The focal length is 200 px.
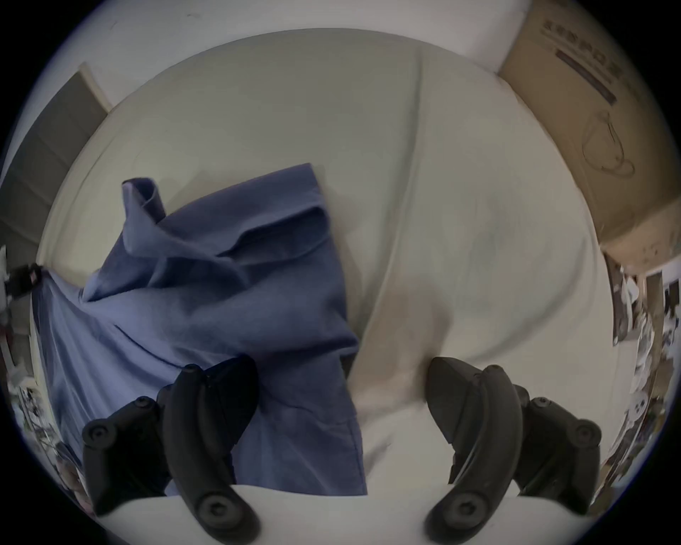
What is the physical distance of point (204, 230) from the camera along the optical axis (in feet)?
0.32

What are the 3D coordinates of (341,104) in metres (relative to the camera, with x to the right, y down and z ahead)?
(0.000, -0.136, 0.126)

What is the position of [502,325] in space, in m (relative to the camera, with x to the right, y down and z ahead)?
(0.096, 0.031, 0.093)

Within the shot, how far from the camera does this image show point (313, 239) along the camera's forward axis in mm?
99

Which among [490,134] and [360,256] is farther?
[490,134]

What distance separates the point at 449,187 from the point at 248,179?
0.411ft

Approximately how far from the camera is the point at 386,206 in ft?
0.34

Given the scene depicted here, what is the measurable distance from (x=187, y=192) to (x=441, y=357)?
0.18m

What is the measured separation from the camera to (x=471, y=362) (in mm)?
87

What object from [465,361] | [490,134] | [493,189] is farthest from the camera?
[490,134]

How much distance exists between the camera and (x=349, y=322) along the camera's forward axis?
0.305ft

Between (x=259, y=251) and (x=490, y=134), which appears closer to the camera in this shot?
(x=259, y=251)

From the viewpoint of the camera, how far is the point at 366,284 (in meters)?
0.09

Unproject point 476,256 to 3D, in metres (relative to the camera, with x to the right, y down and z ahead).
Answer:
(0.080, -0.010, 0.101)

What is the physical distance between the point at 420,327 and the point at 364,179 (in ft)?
0.28

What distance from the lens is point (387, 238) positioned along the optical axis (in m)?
0.10

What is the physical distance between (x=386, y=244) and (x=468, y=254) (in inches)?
1.99

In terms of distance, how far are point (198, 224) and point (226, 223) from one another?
1.9 cm

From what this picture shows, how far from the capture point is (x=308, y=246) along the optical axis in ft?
0.32

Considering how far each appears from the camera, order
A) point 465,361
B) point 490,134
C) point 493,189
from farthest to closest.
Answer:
point 490,134 → point 493,189 → point 465,361

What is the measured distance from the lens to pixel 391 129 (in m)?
0.12

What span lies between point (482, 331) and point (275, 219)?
0.419 feet

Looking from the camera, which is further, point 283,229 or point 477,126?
point 477,126
